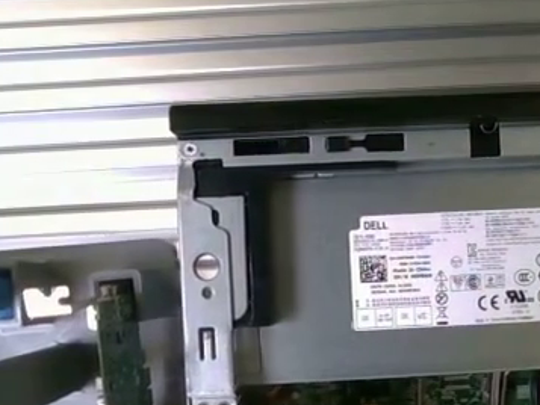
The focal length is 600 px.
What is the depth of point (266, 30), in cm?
37.3
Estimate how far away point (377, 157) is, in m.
0.212
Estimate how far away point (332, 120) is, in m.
0.211
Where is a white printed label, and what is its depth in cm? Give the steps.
Pixel: (437, 268)
Endpoints: (451, 212), (457, 325)
Size in the image = sqrt((457 - 451)**2 + (325 - 212)**2) = 113 px
True size ~ 4.2 cm
Distance = focal length * true size / size in the image = 600 * 4.2 / 113 = 22.3 cm
